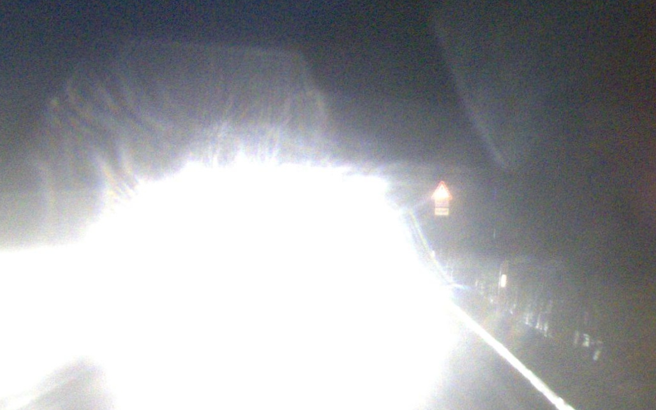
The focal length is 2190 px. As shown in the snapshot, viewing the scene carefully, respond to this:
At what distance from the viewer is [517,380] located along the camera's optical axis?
21300mm

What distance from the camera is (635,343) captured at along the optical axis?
2130cm

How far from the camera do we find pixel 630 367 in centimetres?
2050

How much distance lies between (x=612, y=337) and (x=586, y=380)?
225 cm

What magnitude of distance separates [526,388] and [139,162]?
158 feet

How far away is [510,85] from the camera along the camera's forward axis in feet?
56.1

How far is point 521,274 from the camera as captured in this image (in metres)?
34.6

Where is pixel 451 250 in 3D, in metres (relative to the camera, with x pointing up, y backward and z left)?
(-1.47, -71.33, -4.04)

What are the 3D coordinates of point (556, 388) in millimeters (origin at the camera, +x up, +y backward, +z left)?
(-1685, -20119, -2112)

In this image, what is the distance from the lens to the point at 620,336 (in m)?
21.4

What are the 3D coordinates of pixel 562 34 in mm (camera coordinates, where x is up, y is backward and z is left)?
(1341, -17296, -1855)

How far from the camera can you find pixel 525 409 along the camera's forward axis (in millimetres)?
18325

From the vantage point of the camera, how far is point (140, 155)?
222ft

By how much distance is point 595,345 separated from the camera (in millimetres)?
23751

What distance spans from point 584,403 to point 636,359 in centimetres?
290
